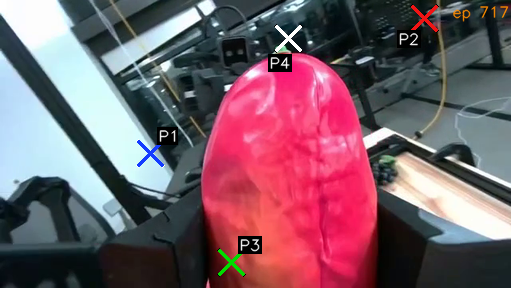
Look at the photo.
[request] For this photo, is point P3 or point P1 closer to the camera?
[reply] point P3
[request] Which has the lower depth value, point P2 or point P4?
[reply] point P2
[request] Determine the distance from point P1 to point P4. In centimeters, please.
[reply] approximately 246 centimetres
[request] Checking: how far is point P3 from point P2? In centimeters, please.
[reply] approximately 277 centimetres
